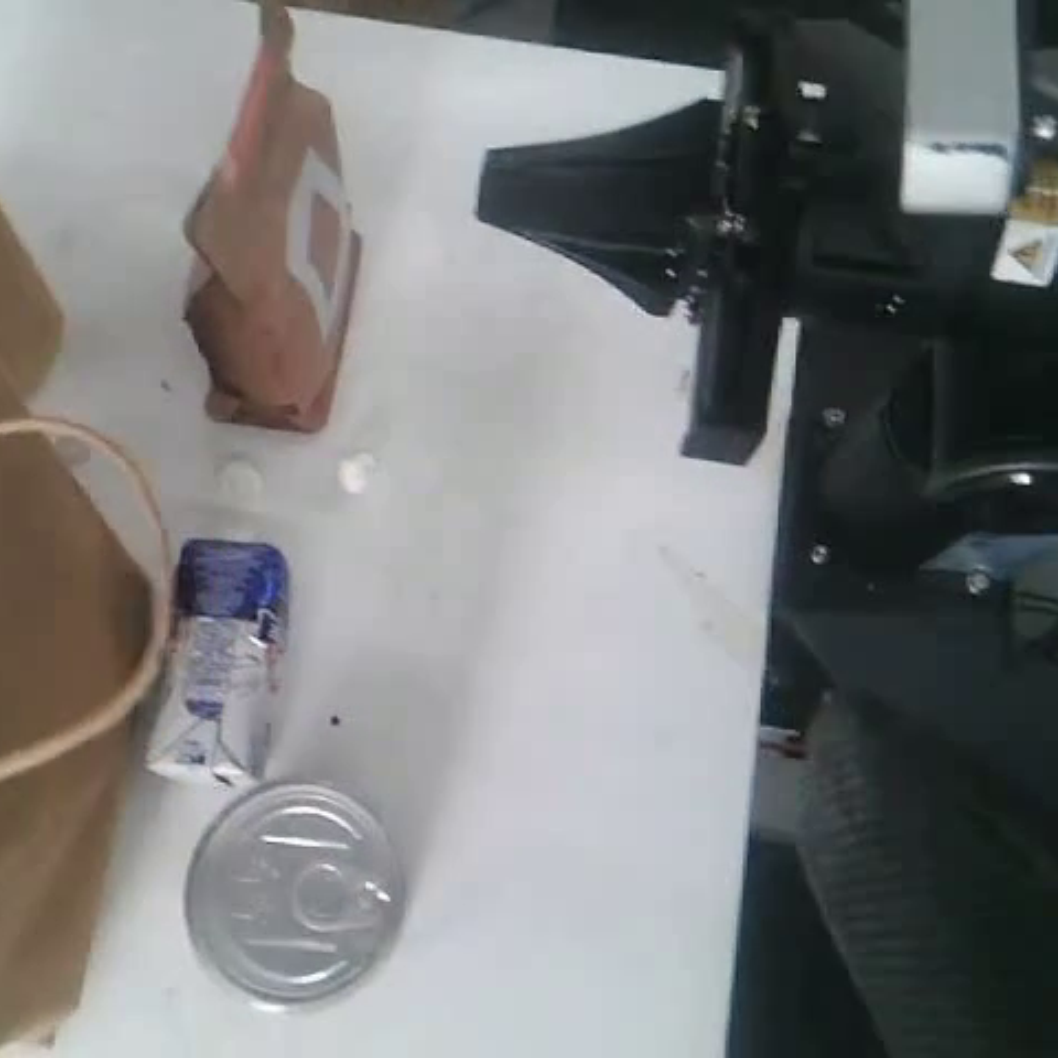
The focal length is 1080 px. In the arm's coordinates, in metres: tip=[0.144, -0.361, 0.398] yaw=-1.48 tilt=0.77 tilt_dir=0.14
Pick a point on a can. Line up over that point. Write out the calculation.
Can: pixel (296, 898)
Spot straight below the gripper: (413, 911)
Error right in the picture ~ -0.038 m
Error up in the picture ~ -0.001 m
Picture right, in the arm's axes = (cos(yaw), sin(yaw)) = (cos(-1.48), sin(-1.48)) = (0.091, -0.996)
Picture up, in the arm's axes = (-sin(yaw), cos(yaw)) = (0.996, 0.091)
Move = error right * picture right + error up * picture up = -0.038 * (0.091, -0.996) + (-0.001) * (0.996, 0.091) = (-0.004, 0.038) m
Goal = tip + move = (0.144, -0.361) + (-0.004, 0.038) = (0.140, -0.323) m
Length of the move = sqrt((-0.004)**2 + 0.038**2) = 0.038 m
Lined up already (within 0.02 m)? 0.038 >= 0.02, so no
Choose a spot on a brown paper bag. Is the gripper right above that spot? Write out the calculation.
Brown paper bag: pixel (272, 232)
Spot straight below the gripper: (413, 911)
Error right in the picture ~ -0.056 m
Error up in the picture ~ 0.256 m
Picture right, in the arm's axes = (cos(yaw), sin(yaw)) = (cos(-1.48), sin(-1.48)) = (0.091, -0.996)
Picture up, in the arm's axes = (-sin(yaw), cos(yaw)) = (0.996, 0.091)
Move = error right * picture right + error up * picture up = -0.056 * (0.091, -0.996) + 0.256 * (0.996, 0.091) = (0.250, 0.079) m
Goal = tip + move = (0.144, -0.361) + (0.250, 0.079) = (0.394, -0.282) m
Length of the move = sqrt(0.250**2 + 0.079**2) = 0.262 m
Lined up (within 0.02 m)? 0.262 >= 0.02, so no
